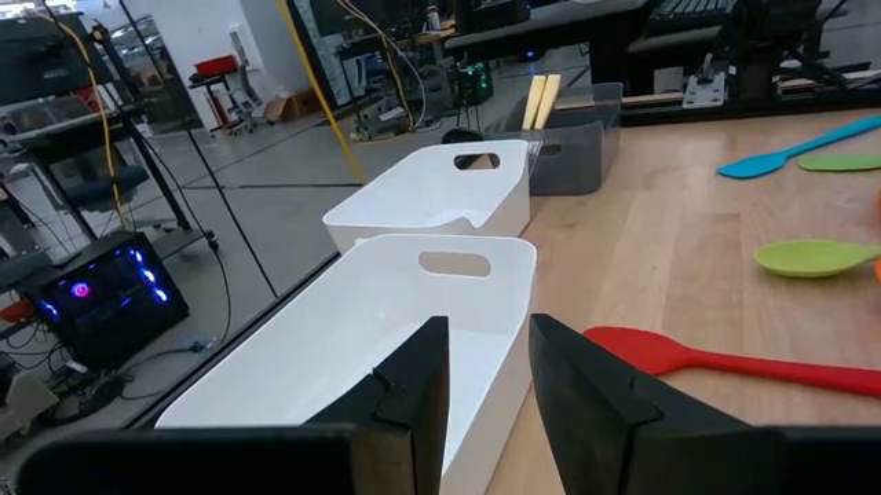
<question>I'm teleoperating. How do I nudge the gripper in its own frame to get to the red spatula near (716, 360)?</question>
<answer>14.8 centimetres right / 9.3 centimetres down / 12.5 centimetres forward</answer>
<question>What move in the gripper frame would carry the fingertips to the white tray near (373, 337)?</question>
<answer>6.4 centimetres left / 11.8 centimetres down / 19.4 centimetres forward</answer>
